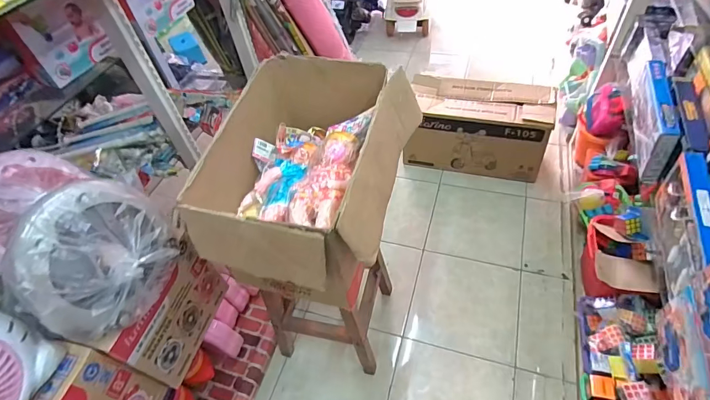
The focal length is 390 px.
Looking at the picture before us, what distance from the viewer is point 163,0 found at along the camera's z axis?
1.105m

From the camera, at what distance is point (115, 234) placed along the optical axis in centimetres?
69.1

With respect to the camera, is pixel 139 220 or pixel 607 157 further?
pixel 607 157

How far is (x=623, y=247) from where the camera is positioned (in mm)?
1266

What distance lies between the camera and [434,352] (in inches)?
52.32

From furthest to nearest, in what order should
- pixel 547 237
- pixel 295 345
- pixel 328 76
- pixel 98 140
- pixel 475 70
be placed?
1. pixel 475 70
2. pixel 547 237
3. pixel 295 345
4. pixel 98 140
5. pixel 328 76

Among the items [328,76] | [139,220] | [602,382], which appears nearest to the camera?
[139,220]

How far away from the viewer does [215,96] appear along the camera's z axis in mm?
1422

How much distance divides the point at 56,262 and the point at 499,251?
57.45 inches

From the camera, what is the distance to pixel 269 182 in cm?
83.8

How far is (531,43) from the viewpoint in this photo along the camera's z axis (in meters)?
2.442

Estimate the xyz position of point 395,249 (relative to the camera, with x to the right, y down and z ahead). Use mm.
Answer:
(176, 214, 1682)

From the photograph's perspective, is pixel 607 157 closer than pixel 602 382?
No

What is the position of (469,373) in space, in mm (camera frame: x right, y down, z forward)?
(389, 590, 1325)

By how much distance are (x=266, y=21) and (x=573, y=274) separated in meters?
1.484

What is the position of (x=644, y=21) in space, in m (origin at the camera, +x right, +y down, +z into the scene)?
(1.006, -0.620, 1.352)

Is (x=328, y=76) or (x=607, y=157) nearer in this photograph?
(x=328, y=76)

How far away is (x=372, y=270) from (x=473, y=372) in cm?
49.1

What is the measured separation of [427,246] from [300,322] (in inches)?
25.52

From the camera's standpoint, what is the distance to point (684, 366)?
0.731 meters

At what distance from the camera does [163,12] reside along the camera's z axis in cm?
111.6

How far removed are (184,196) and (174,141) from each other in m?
0.650

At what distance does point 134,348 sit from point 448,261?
1.174 meters
